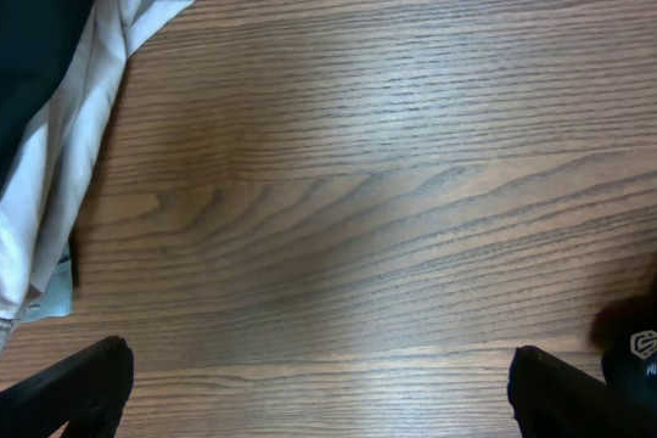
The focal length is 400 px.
Is the black garment at (4, 40) to the left of the parallel jaws? True or false?

true

Quick check: if the gripper pushes 0.035 metres straight ahead, do the fingertips stop short of the black garment at (4, 40)? True or false?

true

